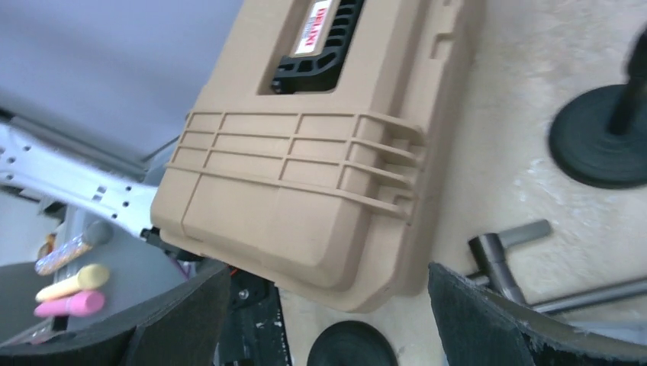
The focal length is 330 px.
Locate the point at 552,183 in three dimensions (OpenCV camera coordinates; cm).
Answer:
(22.2, -0.4, 32.6)

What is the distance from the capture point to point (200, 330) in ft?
0.34

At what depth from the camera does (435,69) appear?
21.8cm

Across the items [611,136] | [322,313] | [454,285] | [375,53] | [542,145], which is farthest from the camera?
[322,313]

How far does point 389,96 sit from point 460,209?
20.3 centimetres

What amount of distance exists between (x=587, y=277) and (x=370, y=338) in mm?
216

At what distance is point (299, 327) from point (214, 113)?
0.934 feet

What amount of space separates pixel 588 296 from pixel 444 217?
0.14 meters

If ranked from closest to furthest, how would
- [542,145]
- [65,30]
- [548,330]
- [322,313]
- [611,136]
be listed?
[548,330] → [611,136] → [542,145] → [322,313] → [65,30]

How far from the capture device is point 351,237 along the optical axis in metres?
0.20

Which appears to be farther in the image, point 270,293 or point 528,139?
point 270,293

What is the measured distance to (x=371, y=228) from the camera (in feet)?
0.71

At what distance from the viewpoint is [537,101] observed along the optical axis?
0.35 metres

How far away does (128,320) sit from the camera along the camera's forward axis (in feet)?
0.26

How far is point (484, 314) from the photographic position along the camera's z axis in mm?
90

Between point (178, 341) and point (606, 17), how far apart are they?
46.9 centimetres

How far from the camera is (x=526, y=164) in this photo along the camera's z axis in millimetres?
342

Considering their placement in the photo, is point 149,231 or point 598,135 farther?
point 149,231

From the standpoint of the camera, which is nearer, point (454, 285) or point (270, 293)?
point (454, 285)

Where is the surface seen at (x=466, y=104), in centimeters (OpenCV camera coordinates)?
(16.1, -9.7, 38.8)

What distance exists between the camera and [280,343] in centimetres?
40.4

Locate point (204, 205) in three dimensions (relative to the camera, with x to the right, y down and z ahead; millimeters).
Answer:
(-94, 13, 249)

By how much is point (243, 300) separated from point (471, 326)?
15.17 inches
